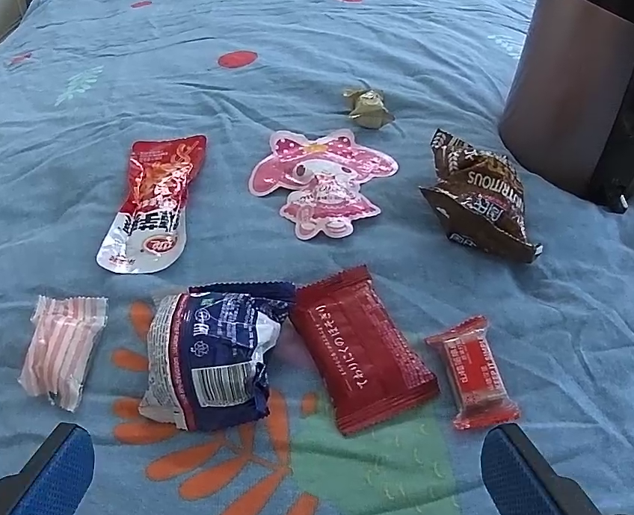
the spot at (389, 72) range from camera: 17.2 in
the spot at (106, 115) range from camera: 15.9 in
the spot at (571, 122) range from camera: 12.1 in
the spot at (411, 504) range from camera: 7.1 in
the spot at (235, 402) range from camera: 7.9 in
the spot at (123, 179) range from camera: 13.0 in
